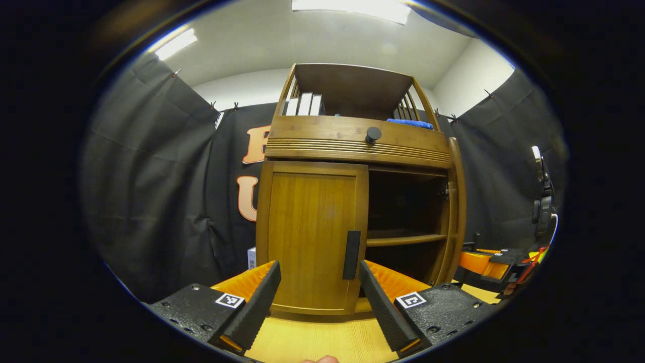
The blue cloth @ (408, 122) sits 43 centimetres from the camera.
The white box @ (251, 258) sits 54 centimetres from the camera.
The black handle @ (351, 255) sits 32 centimetres from the camera.
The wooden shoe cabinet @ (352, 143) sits 39 centimetres from the camera.
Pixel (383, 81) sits 60 centimetres from the camera.
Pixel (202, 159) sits 90 centimetres from the camera.
